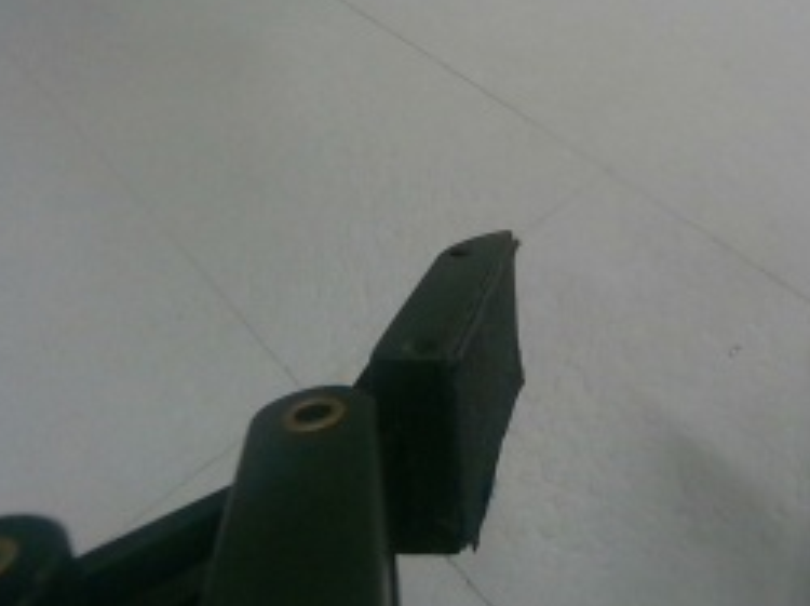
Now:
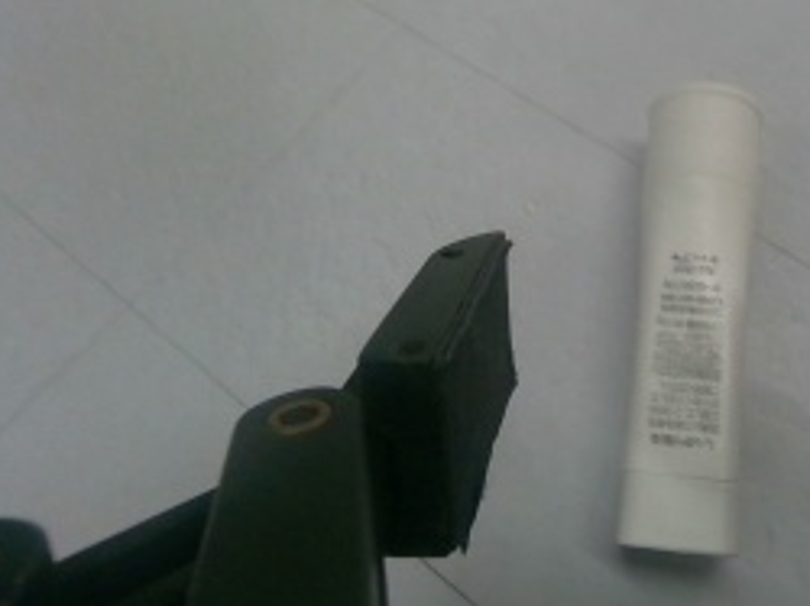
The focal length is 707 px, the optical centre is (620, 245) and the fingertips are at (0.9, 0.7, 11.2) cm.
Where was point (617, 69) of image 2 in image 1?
out of view
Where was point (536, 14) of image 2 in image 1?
[733, 173]
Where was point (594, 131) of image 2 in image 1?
[796, 285]
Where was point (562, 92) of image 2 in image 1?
[762, 245]
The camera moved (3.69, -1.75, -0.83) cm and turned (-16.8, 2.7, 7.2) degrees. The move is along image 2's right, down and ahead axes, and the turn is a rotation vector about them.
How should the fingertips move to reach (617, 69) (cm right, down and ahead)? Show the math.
In image 1: out of view, so can't triangulate
Depth ≈ 17.6 cm
Right of the camera = (x - centre x) * depth / focal length = (617 - 620) * 17.6 / 707 = -0.1 cm
Down from the camera = (y - centre y) * depth / focal length = (69 - 245) * 17.6 / 707 = -4.4 cm
Offset = (right, down, depth) - fingertips = (-0.1, -4.4, 17.6) - (0.9, 0.7, 11.2) = (-1.0, -5.1, 6.4) cm
Would closing now pinch that exact spot? no
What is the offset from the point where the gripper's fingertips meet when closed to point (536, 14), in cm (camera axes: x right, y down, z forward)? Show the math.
In image 1: (733, 173)
Lens distortion: small
Corrected for the turn = (733, 173) rotated by (16.8, -2.7, -7.2) degrees = (682, -61)
Shift in x = 682 - 536 = 146 px
Pixels from centre = 682 - 620 = 62 px
Depth = (focal length * move right - pixels from centre * move ahead) / shift = (707 * 3.69 - 62 * (-0.83)) / 146 = (2608.83 - (-51.46)) / 146 = 2660.29 / 146 = 18.2 cm
Right of the camera = (x - centre x) * depth / focal length = (536 - 620) * 18.2 / 707 = -2.2 cm
Down from the camera = (y - centre y) * depth / focal length = (14 - 245) * 18.2 / 707 = -5.9 cm
Offset = (right, down, depth) - fingertips = (-2.2, -5.9, 18.2) - (0.9, 0.7, 11.2) = (-3.1, -6.6, 7.0) cm
Would closing now pinch that exact spot? no
